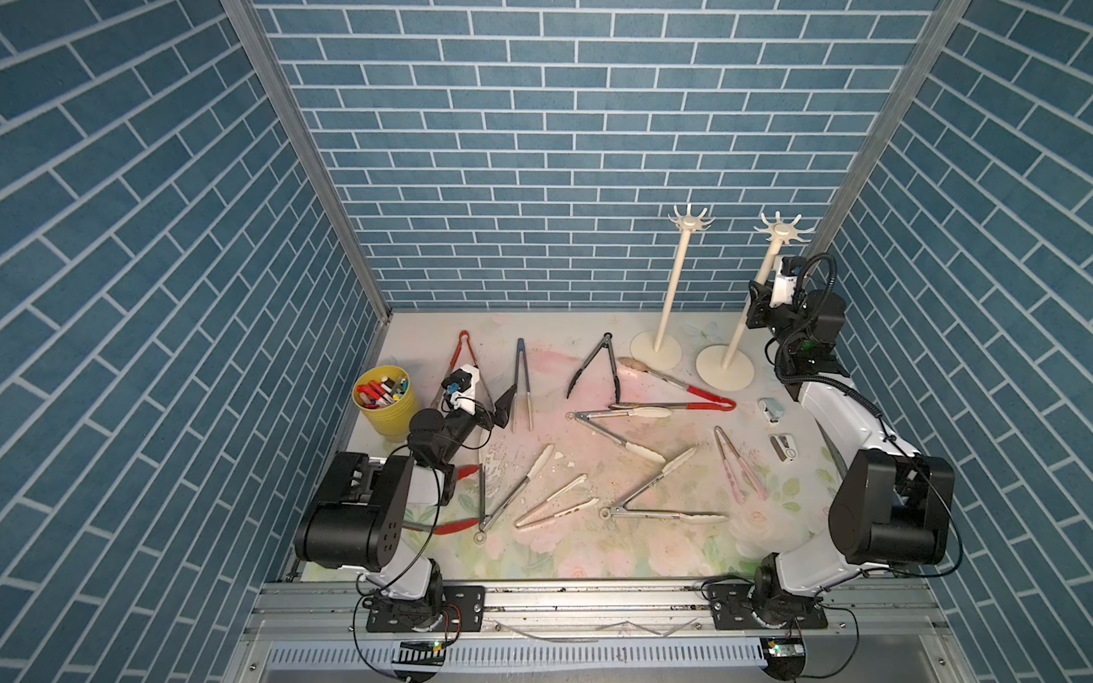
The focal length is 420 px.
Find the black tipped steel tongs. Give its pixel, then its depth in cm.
(605, 341), 115.5 cm
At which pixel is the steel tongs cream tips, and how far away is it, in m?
(642, 452), 0.924 m
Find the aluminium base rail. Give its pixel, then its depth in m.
(602, 628), 0.736 m
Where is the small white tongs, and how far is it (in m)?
(523, 521), 0.851 m
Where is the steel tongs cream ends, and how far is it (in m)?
(621, 509), 0.849 m
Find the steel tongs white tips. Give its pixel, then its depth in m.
(480, 538), 0.830 m
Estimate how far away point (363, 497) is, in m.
0.52
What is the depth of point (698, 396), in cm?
105.0
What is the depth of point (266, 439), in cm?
78.5
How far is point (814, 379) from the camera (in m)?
0.61
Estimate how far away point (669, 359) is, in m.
1.13
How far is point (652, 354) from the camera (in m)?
1.14
